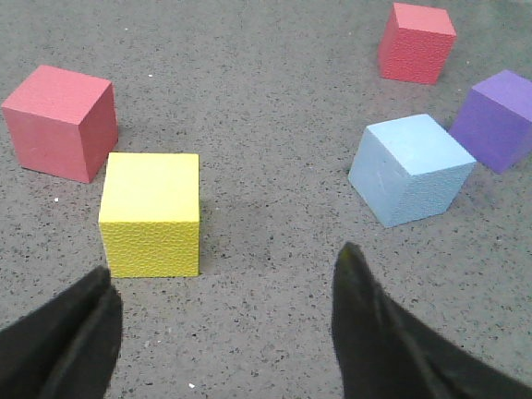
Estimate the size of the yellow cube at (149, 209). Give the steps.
Real size: about 8.4 cm
Endpoints: (149, 153), (149, 276)
Apparent size = 276 - 153 = 123 px
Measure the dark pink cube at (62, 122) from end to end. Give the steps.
Real size: about 9.4 cm
Endpoints: (2, 108), (118, 136)
Apparent size = sqrt((118 - 2)^2 + (136 - 108)^2) = 119 px
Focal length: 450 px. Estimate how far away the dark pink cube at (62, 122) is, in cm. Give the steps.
Distance from the camera = focal length * real size / apparent size = 450 * 9.4 / 119 = 35.5 cm
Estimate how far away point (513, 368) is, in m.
0.288
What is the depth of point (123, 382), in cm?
26.3
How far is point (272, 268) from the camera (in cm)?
32.6
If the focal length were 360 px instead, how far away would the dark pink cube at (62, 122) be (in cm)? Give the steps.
Distance from the camera = focal length * real size / apparent size = 360 * 9.4 / 119 = 28.4 cm
